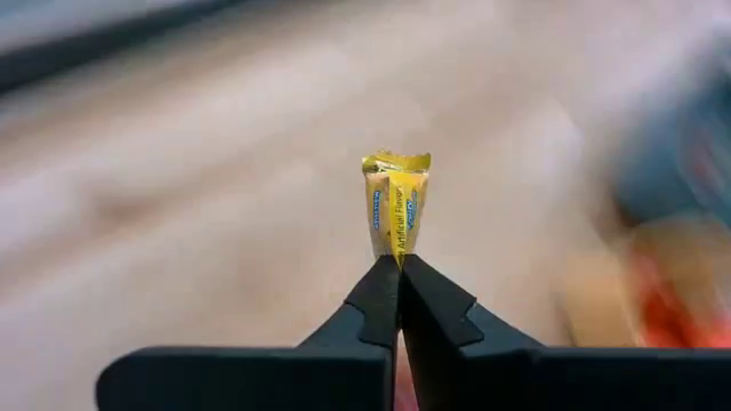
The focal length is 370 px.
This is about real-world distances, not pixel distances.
> Give me the direct distance from point (200, 171) to point (359, 23).
About 15.4 cm, straight-line.
> What's the range from the camera to point (56, 136)?
About 20.0 cm from the camera.
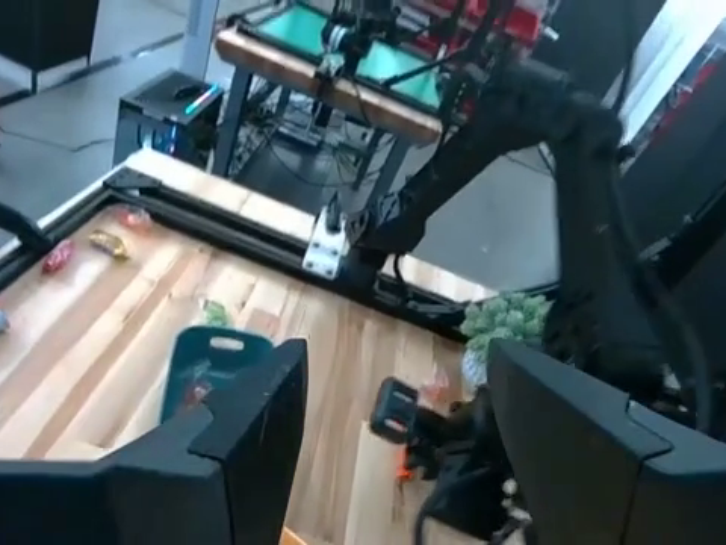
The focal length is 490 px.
> Give me the direct distance from point (67, 41) to point (501, 62).
About 302.6 cm, straight-line.
> What's the range from the camera to point (301, 309)?
About 66.2 cm from the camera.
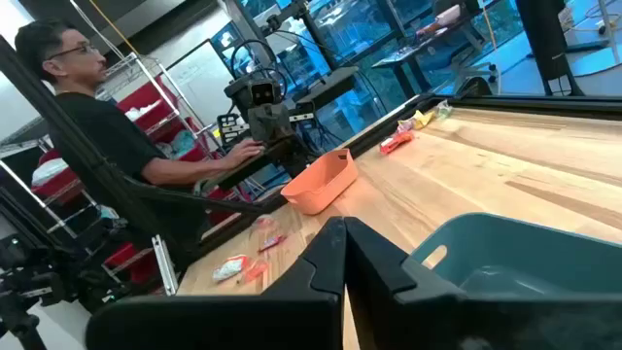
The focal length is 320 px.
> Give me the direct distance from point (181, 75) to point (491, 32).
About 291.6 cm, straight-line.
> What's the range from the camera to point (343, 205)?
About 57.5 cm from the camera.
